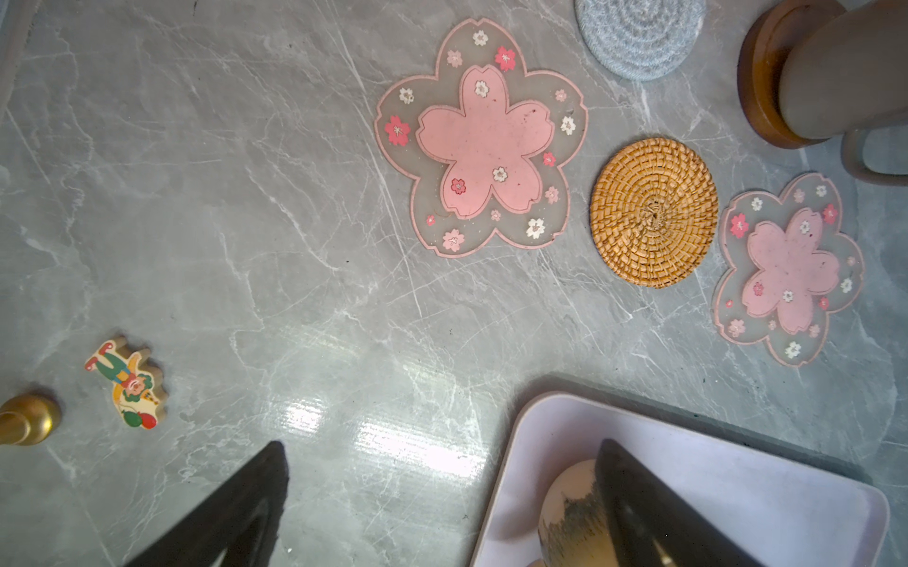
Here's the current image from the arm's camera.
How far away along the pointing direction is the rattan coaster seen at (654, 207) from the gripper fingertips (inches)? approximately 7.1 inches
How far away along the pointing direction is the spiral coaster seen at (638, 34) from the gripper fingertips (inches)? approximately 8.8 inches
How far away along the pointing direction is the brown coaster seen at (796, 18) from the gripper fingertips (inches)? approximately 9.6 inches
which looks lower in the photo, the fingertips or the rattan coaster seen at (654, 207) the fingertips
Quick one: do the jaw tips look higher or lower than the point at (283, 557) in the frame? higher
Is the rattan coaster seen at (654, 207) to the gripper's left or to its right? right
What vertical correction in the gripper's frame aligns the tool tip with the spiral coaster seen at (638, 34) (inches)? 5.2 inches up
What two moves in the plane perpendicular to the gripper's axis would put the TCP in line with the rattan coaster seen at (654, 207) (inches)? 6.4 inches to the right / 0.9 inches up
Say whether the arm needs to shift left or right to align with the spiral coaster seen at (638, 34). right
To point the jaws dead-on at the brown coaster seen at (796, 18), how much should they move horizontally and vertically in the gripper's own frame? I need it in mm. 275 millimetres to the right / 146 millimetres up
